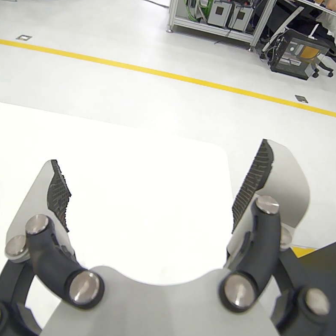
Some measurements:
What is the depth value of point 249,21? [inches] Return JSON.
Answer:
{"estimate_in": 96.3}
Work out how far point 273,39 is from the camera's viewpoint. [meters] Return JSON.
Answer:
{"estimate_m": 2.319}
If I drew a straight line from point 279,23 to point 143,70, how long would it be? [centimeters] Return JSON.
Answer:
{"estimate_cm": 184.6}
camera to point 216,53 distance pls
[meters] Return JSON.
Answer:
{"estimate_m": 2.334}
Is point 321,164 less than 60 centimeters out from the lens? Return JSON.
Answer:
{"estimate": false}
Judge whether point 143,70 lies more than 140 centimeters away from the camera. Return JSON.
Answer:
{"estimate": true}
